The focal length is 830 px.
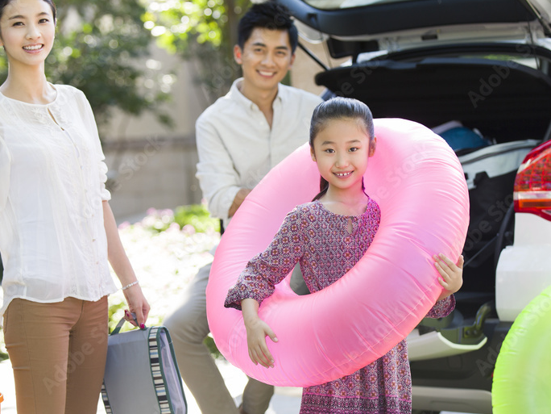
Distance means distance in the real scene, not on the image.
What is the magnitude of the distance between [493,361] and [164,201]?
599 inches

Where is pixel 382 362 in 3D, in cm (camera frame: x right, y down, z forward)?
(33, 48, 258)

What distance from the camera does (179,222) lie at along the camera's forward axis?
962 centimetres

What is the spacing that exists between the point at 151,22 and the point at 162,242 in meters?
2.09

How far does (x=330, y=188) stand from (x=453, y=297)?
0.53m

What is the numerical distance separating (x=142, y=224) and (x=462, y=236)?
7795mm

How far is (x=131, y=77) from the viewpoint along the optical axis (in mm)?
12537

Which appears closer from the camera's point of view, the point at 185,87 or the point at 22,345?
the point at 22,345

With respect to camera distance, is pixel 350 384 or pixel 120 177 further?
pixel 120 177

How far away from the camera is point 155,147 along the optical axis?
1748cm

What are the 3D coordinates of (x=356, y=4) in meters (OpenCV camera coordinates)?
(0.39, -0.97, 4.02)

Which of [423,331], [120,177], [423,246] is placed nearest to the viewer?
[423,246]

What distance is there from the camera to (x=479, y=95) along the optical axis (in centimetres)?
386

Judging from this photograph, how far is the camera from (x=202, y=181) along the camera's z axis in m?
3.57

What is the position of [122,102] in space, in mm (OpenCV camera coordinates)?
(-2252, -1545, 12387)

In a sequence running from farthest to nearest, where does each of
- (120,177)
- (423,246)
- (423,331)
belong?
(120,177), (423,331), (423,246)

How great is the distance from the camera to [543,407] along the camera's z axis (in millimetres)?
2625

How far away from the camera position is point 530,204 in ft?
9.96

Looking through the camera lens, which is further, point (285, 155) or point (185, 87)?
point (185, 87)

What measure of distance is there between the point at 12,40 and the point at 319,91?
466 cm

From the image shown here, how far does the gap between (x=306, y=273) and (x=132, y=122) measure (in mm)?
17008

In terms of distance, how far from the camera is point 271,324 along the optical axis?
248cm

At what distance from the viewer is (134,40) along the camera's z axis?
12.5 m
